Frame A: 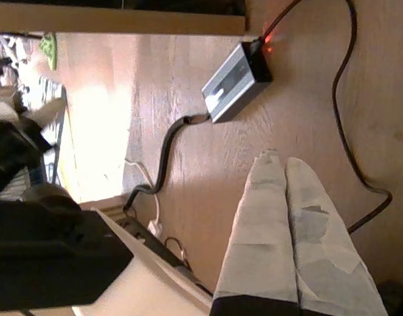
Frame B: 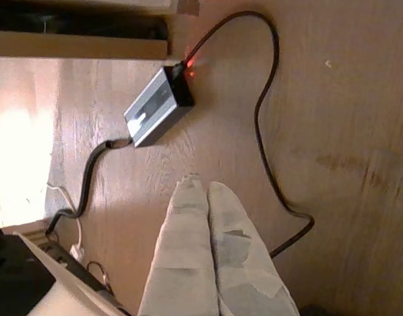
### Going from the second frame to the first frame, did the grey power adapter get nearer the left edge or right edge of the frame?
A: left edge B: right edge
B

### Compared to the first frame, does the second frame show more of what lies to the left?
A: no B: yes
A

